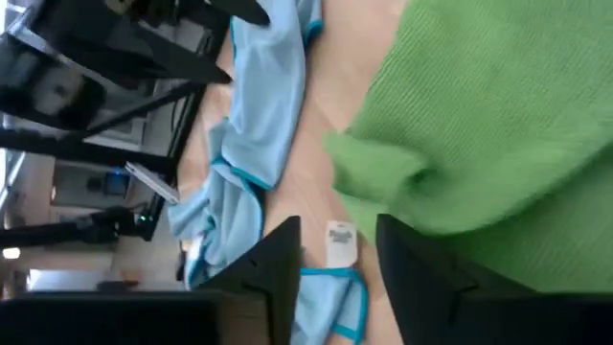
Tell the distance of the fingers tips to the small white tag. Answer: 11.6 cm
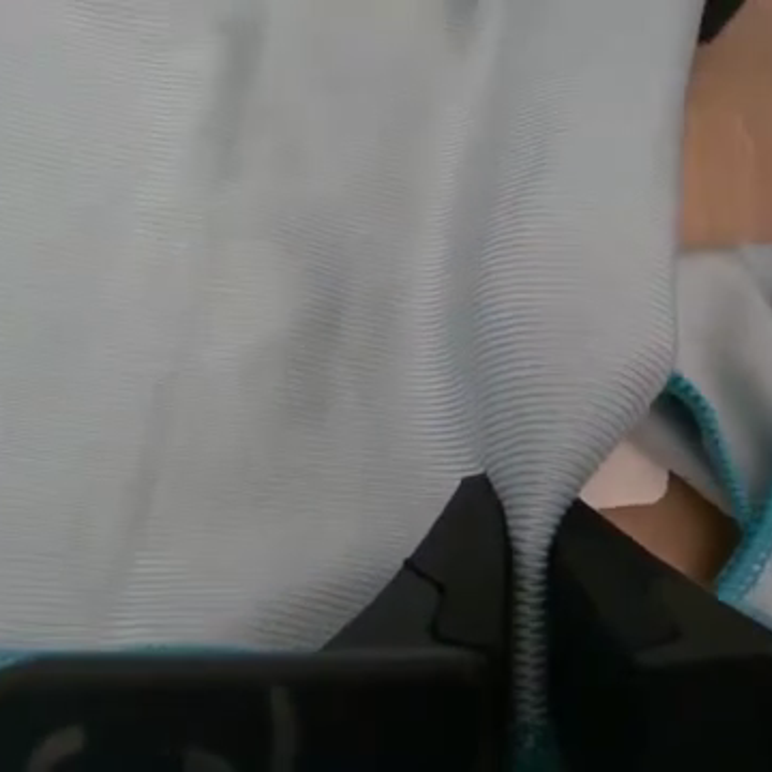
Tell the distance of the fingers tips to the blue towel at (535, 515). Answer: 2.0 cm
